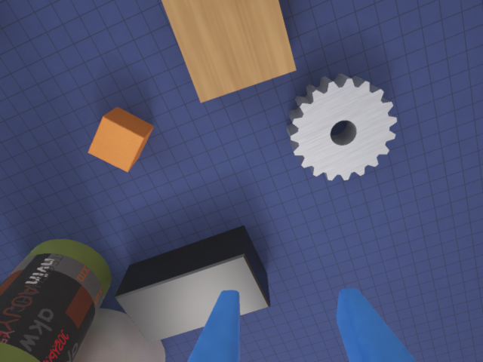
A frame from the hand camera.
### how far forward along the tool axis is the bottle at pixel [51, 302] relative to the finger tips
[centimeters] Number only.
5.7

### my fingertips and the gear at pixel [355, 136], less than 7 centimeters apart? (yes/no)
No

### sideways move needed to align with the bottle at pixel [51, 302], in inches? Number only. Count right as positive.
-4.4

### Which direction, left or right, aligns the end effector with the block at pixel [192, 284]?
left

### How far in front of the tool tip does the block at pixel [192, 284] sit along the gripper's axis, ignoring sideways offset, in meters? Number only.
0.075

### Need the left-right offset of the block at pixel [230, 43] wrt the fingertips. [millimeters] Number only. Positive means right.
-19

